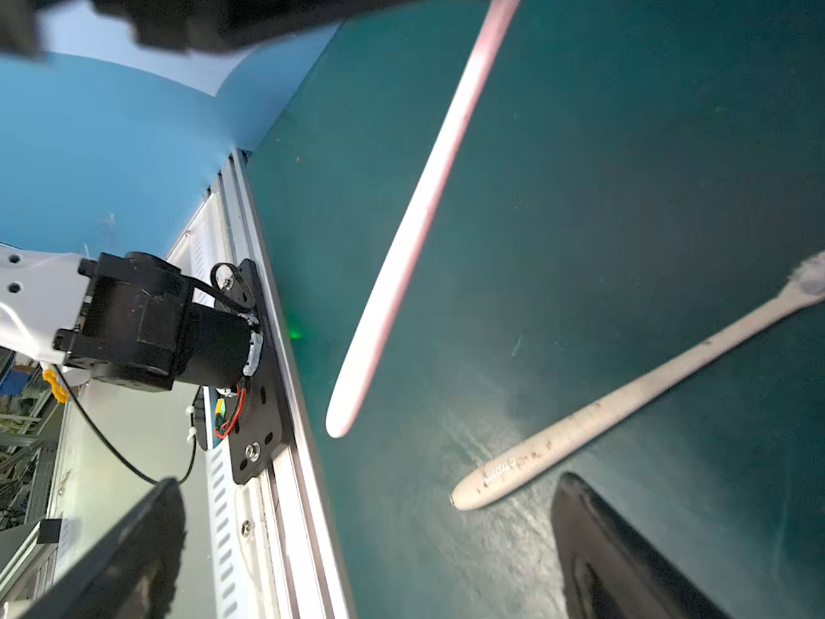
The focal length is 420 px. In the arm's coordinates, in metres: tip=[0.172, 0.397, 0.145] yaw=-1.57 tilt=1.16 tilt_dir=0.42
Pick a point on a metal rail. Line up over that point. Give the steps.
Metal rail: at (276, 500)
Spot straight below the gripper: (574, 519)
Offset right in the picture ≈ -0.212 m
Offset up in the picture ≈ 0.013 m
Picture right, in the arm's axes = (cos(yaw), sin(yaw)) = (cos(-1.57), sin(-1.57)) = (0.001, -1.000)
Picture up, in the arm's axes = (-sin(yaw), cos(yaw)) = (1.000, 0.001)
Move = offset right × picture right + offset up × picture up = -0.212 × (0.001, -1.000) + 0.013 × (1.000, 0.001) = (0.013, 0.212) m
Goal = tip + move = (0.172, 0.397) + (0.013, 0.212) = (0.185, 0.609) m
Length of the move = √(0.013² + 0.212²) = 0.212 m
Lined up before the move (within 0.02 m)? 0.212 ≥ 0.02, so no
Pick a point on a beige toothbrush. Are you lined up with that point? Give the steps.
Beige toothbrush: at (669, 382)
Spot straight below the gripper: (574, 519)
Offset right in the picture ≈ 0.050 m
Offset up in the picture ≈ 0.045 m
Picture right, in the arm's axes = (cos(yaw), sin(yaw)) = (cos(-1.57), sin(-1.57)) = (0.001, -1.000)
Picture up, in the arm's axes = (-sin(yaw), cos(yaw)) = (1.000, 0.001)
Move = offset right × picture right + offset up × picture up = 0.050 × (0.001, -1.000) + 0.045 × (1.000, 0.001) = (0.045, -0.050) m
Goal = tip + move = (0.172, 0.397) + (0.045, -0.050) = (0.217, 0.347) m
Length of the move = √(0.045² + (-0.050)²) = 0.067 m
Lined up (within 0.02 m)? 0.067 ≥ 0.02, so no
